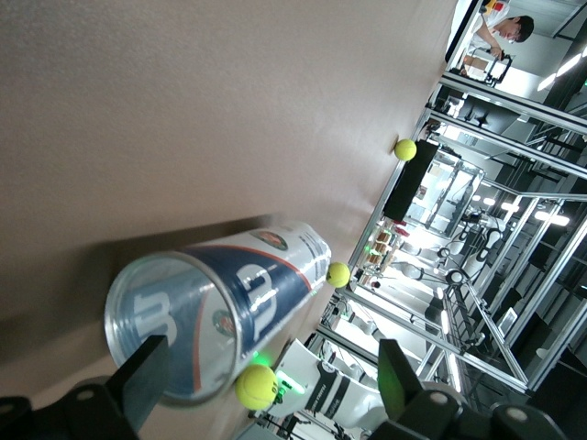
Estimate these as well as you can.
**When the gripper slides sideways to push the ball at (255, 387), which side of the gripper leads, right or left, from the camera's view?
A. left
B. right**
A

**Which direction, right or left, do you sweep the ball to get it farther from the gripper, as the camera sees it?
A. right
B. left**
B

